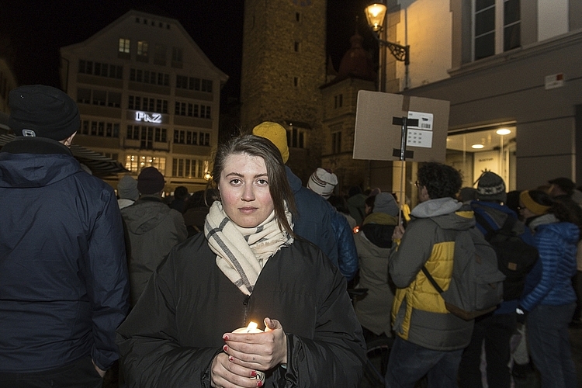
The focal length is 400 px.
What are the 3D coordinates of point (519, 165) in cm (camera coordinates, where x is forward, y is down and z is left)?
(758, -54, -436)

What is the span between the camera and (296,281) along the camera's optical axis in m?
1.68

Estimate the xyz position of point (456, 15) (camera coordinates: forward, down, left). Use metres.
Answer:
(8.57, -3.84, -3.57)

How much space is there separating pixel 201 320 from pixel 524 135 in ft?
25.3

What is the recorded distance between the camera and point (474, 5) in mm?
8562

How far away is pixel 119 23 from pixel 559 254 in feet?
120

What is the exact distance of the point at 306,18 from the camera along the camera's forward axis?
112ft

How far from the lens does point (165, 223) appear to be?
415 centimetres

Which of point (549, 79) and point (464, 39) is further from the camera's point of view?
point (464, 39)

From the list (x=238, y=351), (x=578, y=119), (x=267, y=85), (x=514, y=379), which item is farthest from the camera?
(x=267, y=85)

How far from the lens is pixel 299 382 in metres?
1.43

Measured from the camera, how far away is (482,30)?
841cm

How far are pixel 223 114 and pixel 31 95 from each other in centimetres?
4242

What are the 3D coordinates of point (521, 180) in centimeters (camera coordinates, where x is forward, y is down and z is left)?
(752, -26, -437)

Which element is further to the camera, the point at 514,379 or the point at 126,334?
the point at 514,379

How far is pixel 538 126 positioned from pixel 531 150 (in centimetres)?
44

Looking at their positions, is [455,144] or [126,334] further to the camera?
[455,144]

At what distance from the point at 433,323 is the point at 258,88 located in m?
31.3

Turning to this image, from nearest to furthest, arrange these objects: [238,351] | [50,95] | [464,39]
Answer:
[238,351], [50,95], [464,39]

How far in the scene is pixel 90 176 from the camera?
7.06 feet

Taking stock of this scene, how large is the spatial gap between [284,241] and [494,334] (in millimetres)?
2679

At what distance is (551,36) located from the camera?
702 centimetres

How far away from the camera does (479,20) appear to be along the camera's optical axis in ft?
27.8
